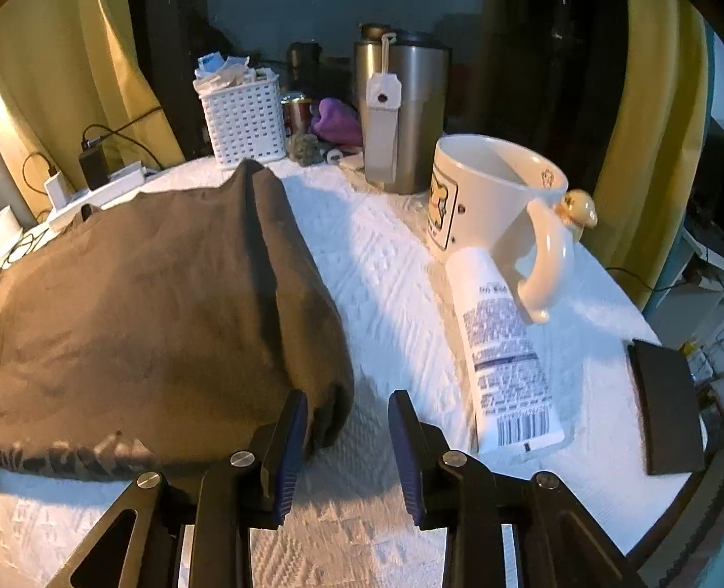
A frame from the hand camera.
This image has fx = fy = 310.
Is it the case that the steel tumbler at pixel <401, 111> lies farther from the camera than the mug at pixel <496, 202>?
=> Yes
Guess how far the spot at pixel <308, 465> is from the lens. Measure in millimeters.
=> Approx. 123 millimeters
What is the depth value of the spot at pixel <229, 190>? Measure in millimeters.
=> Approx. 247 millimeters
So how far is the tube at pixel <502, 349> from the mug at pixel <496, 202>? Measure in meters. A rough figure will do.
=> Approx. 0.08 meters
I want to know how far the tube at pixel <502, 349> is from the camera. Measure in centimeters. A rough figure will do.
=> Approx. 14 centimeters
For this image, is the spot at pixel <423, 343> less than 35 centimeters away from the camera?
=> Yes
